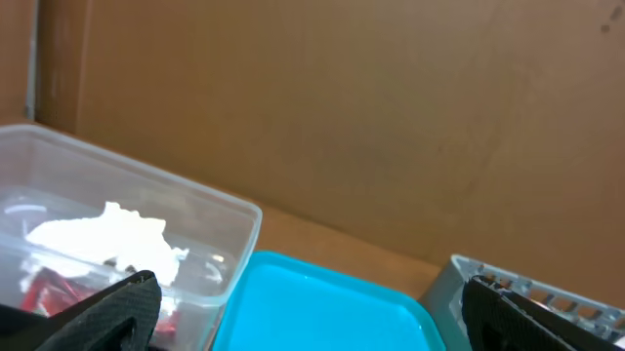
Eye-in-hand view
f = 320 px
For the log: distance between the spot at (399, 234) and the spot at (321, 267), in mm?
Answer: 253 mm.
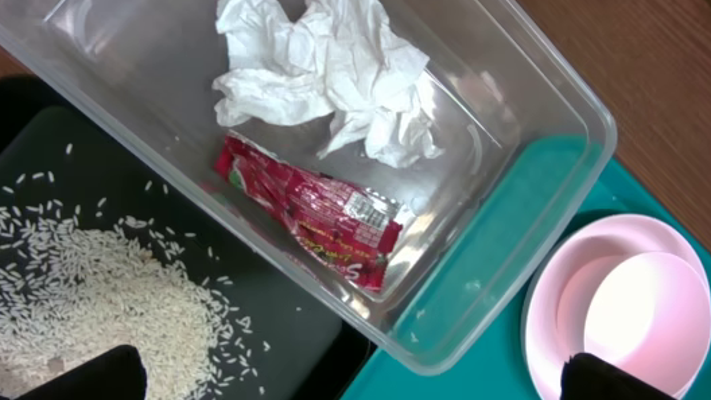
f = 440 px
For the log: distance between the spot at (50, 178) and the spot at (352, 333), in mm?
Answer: 227 mm.
